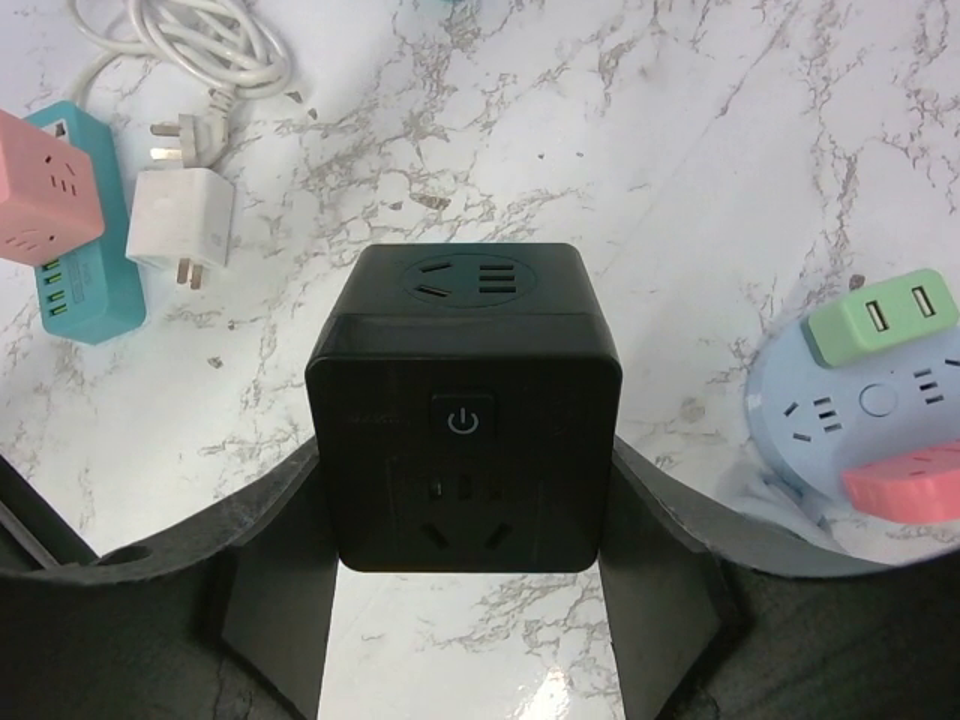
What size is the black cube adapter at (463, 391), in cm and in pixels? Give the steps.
Physical size ≈ 7.8 cm
Edge pixels: (463, 245), (463, 570)
Size in the image = 570 − 245 = 325 px
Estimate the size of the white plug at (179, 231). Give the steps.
Physical size ≈ 6.0 cm
Edge pixels: (175, 266), (187, 168)
Size in the image = √((187 − 175)² + (266 − 168)²) = 99 px
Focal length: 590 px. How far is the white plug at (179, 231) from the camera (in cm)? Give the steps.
Distance from the camera = focal length × physical size / size in the image = 590 × 6.0 / 99 = 35.8 cm
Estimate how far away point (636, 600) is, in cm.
10.1
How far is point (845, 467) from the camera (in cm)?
26.2
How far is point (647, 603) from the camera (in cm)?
9.5
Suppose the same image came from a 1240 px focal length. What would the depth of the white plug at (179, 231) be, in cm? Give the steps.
Distance from the camera = focal length × physical size / size in the image = 1240 × 6.0 / 99 = 75.2 cm
